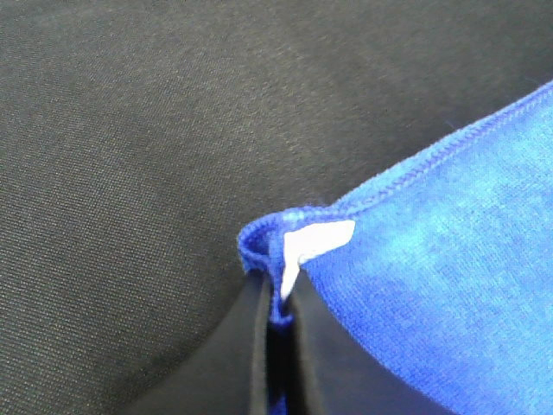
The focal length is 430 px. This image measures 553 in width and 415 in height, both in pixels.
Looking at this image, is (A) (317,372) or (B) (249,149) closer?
(A) (317,372)

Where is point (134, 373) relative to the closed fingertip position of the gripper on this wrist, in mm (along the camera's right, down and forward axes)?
(-67, 56, 84)

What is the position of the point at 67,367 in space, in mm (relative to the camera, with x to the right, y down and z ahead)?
(-100, 86, 208)

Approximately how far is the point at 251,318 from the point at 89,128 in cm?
23.5

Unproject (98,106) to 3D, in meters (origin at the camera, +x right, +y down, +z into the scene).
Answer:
(-0.120, -0.056, 0.292)

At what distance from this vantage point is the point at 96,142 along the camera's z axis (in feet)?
0.908

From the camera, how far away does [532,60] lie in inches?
11.68

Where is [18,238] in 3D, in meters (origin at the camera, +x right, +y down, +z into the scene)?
(-0.145, 0.028, 0.244)

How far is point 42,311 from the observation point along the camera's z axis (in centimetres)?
22.2

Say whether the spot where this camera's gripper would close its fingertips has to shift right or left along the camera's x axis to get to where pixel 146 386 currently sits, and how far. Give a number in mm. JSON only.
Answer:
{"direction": "left", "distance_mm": 60}

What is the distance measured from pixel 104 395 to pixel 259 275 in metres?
0.138

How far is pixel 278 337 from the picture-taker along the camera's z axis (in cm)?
10.3

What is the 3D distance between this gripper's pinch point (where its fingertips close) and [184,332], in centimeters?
11.0

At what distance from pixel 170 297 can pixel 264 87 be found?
0.504 ft

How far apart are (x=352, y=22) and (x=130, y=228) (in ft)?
0.722

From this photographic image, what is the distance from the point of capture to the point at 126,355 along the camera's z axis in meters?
0.209

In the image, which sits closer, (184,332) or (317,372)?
(317,372)

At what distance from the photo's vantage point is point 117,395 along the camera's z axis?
0.200 m

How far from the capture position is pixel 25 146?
0.905ft

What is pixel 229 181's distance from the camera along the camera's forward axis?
0.847ft

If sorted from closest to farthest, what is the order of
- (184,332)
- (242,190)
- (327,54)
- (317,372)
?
(317,372) < (184,332) < (242,190) < (327,54)

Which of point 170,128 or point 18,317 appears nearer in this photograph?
point 18,317

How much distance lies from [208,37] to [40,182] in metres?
0.157

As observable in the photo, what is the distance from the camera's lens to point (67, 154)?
0.893 feet

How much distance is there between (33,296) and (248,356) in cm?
19.6

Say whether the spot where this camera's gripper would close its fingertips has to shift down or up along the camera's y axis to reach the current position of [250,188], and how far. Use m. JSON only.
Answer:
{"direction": "up", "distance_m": 0.032}

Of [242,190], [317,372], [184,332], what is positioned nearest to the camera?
[317,372]
